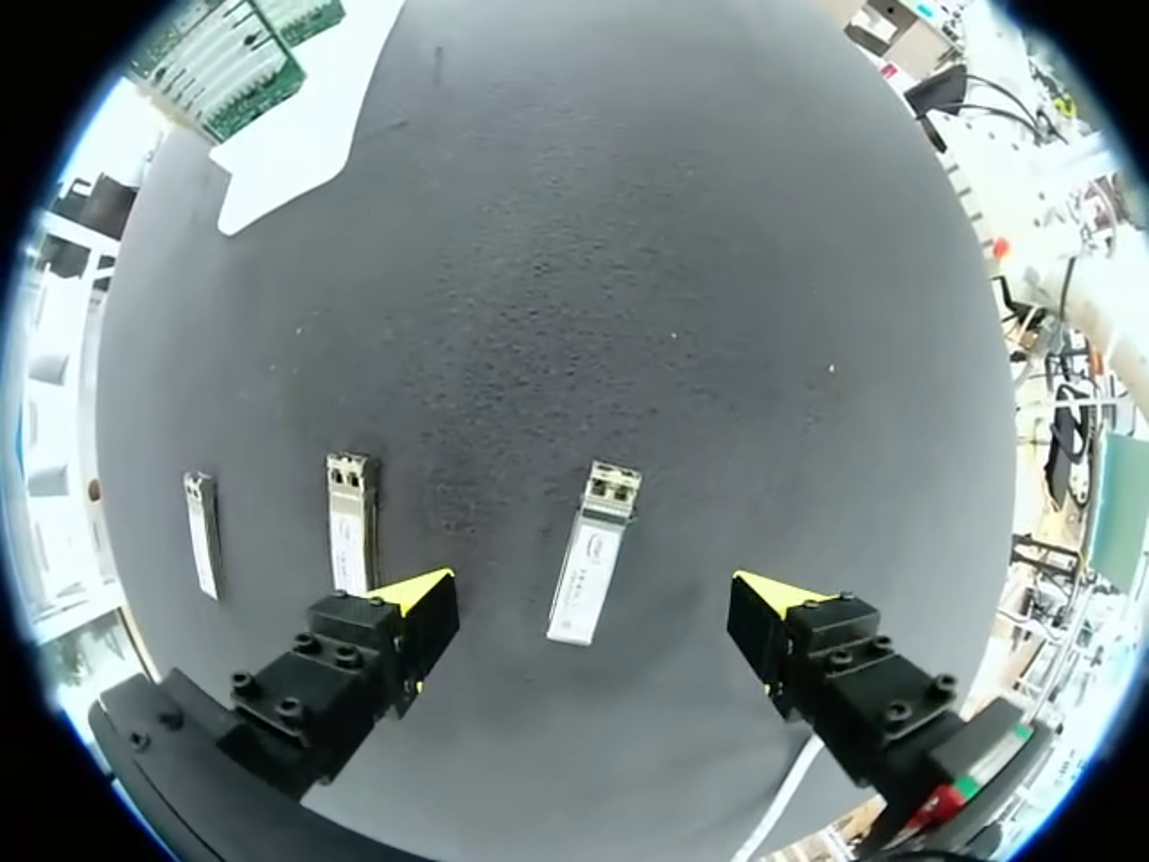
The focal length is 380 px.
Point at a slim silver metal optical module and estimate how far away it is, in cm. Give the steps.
Location: (604, 516)
Edge pixels: (568, 548), (615, 561)
Span in the image = √((615 - 568)² + (561 - 548)²) = 49 px
Real span ≈ 1.4 cm
Distance from the camera = focal length · real span / span in the image = 380 · 1.4 / 49 = 10.9 cm
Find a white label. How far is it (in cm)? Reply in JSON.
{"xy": [587, 570], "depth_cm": 10.5}
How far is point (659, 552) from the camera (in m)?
0.11
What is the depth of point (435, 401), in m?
0.11
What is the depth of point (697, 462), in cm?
11.3
